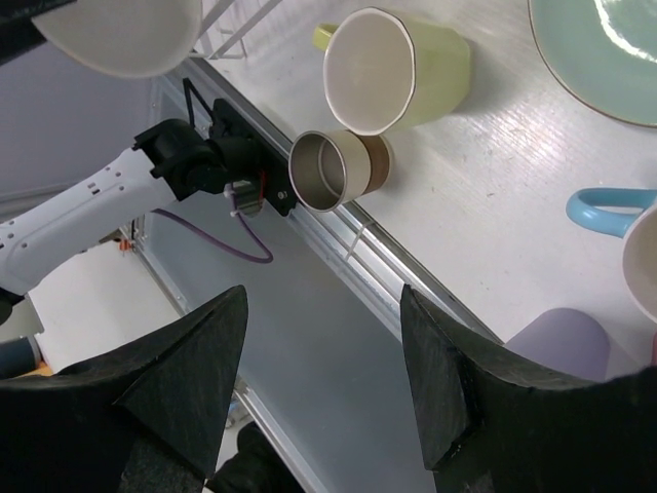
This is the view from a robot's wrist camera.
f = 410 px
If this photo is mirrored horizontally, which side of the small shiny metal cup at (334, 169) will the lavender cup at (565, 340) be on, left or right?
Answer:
left
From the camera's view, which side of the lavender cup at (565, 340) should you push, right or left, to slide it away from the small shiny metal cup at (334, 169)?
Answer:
left
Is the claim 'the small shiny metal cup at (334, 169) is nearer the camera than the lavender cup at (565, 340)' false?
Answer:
yes
